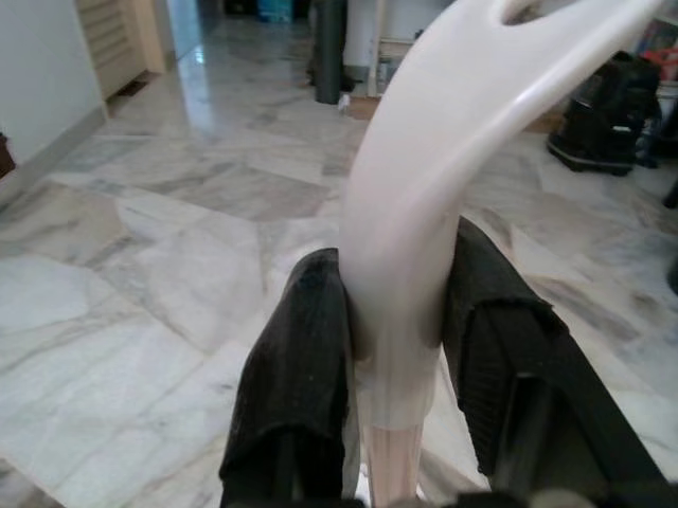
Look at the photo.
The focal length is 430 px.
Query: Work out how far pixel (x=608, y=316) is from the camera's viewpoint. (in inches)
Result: 41.5 in.
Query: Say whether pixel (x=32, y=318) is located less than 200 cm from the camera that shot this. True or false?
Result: true
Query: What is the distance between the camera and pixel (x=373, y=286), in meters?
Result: 0.071 m, roughly.
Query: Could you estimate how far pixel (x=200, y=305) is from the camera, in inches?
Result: Around 40.5 in.
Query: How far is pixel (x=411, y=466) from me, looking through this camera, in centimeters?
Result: 13.0 cm, roughly.
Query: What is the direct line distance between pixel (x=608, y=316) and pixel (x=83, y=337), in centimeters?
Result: approx 124.2 cm
